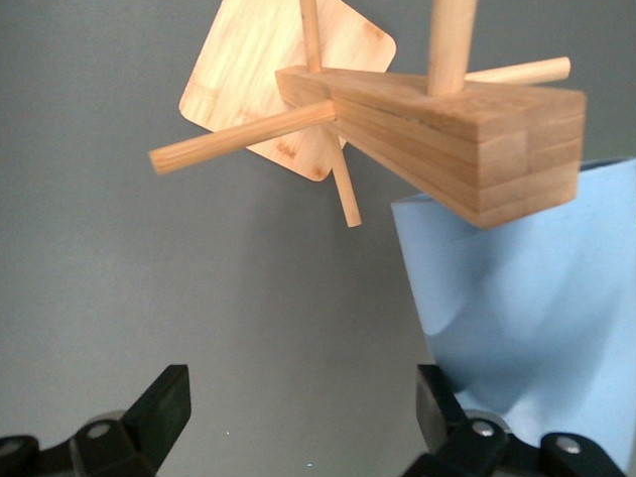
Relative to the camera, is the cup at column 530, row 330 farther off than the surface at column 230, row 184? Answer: No.
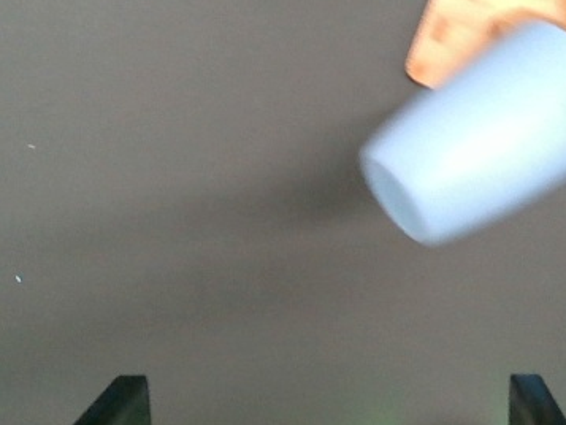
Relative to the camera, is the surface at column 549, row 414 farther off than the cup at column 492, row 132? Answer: No.
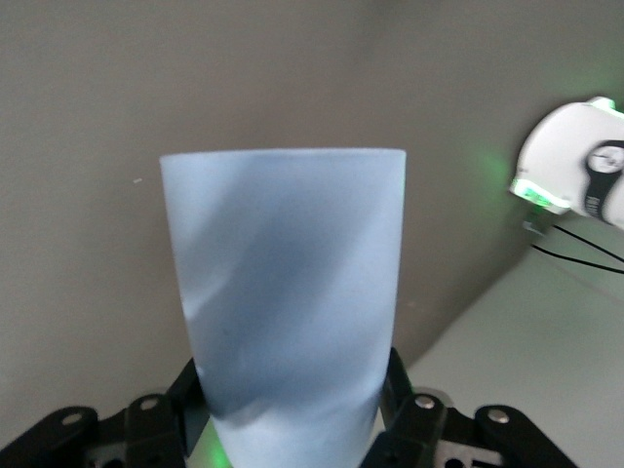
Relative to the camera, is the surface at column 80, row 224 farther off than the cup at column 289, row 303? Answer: Yes.
